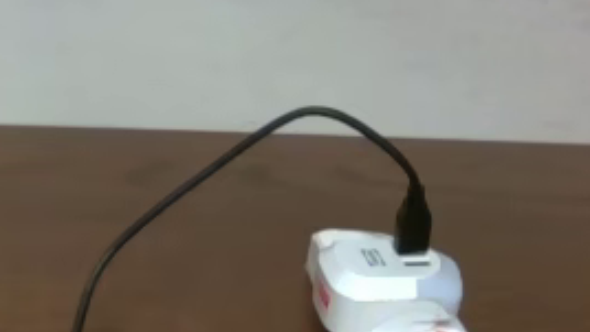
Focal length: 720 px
Operator: If I'm looking through this camera, how far away is the spot at [104, 315]?
Robot: 37.5 centimeters
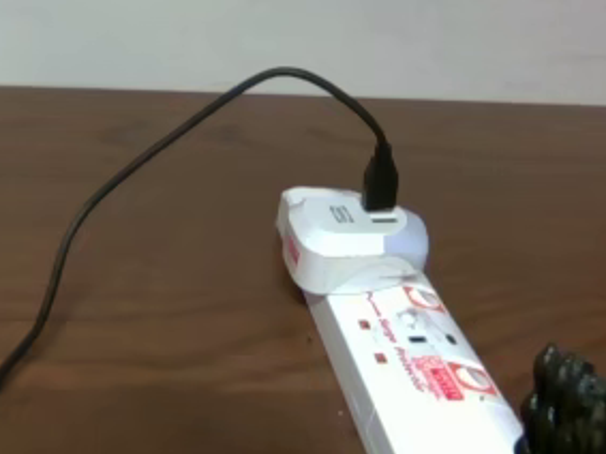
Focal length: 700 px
Operator: If I'm looking through this camera, how far away is the socket strip at [405, 360]?
Robot: 32.3 centimeters
